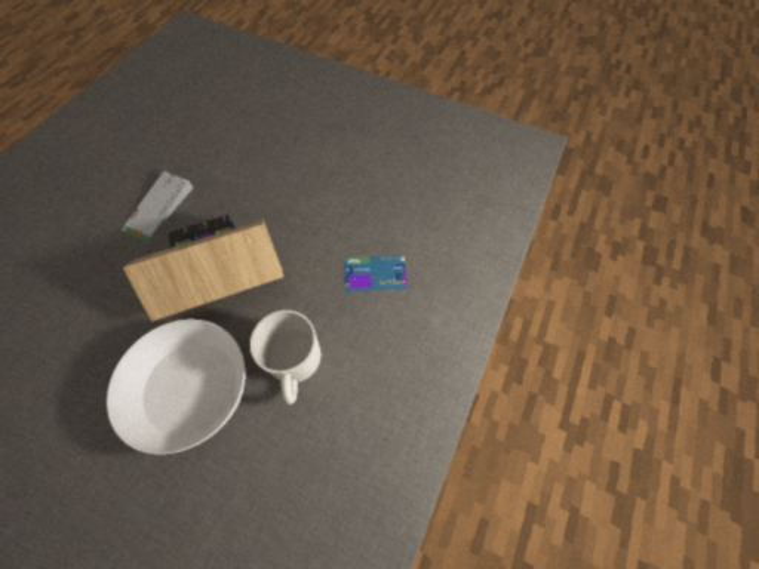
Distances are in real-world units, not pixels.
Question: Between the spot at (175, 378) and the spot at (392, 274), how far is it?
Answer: Around 12 inches

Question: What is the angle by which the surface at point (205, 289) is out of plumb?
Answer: Around 46 deg

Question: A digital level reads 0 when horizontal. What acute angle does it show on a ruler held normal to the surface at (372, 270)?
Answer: Around 90 deg

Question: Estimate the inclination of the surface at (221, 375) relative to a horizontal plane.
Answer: Around 0 deg

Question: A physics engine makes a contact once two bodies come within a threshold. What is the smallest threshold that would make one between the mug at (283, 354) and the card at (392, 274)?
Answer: Around 3 inches

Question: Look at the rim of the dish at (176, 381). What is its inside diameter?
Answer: Around 6 inches

